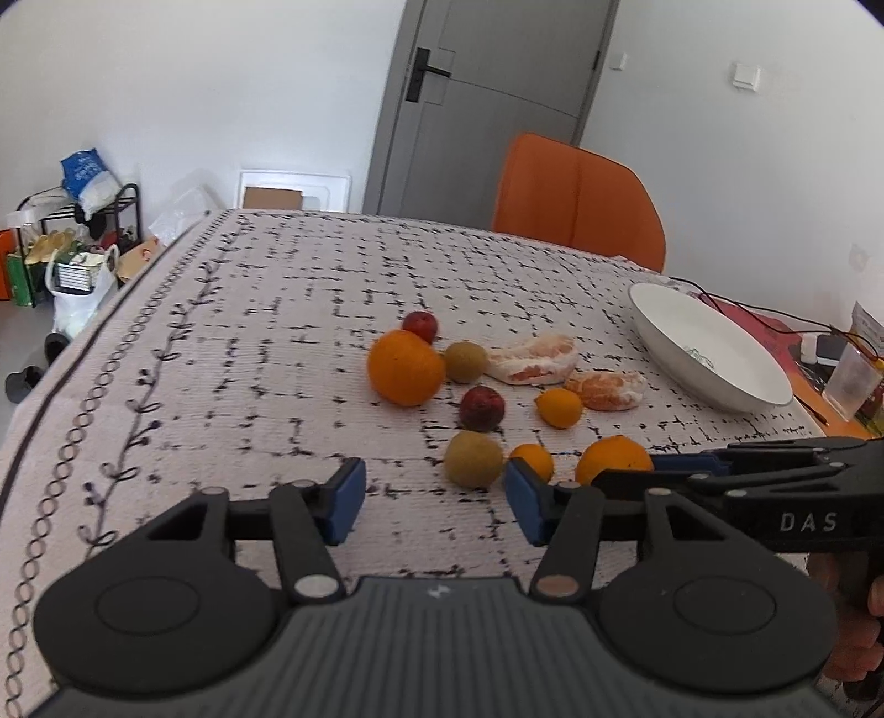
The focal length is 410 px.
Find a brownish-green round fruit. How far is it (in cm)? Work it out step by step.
Position in the image: (474, 457)
Edge pixels: (467, 488), (480, 433)
Span in the image = √((480 − 467)² + (488 − 433)²) = 57 px
Actual span ≈ 2.6 cm
Depth = focal length × actual span ÷ span in the image = 410 × 2.6 ÷ 57 = 18.7 cm
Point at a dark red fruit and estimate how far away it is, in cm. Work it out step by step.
Position in the image: (483, 407)
Edge pixels: (460, 404), (504, 414)
Span in the image = √((504 − 460)² + (414 − 404)²) = 45 px
Actual span ≈ 2.5 cm
Depth = focal length × actual span ÷ span in the image = 410 × 2.5 ÷ 45 = 22.8 cm
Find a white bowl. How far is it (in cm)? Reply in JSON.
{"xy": [725, 365], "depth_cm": 36.8}
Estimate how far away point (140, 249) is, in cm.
127.9
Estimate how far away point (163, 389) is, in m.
0.185
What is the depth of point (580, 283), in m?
0.444
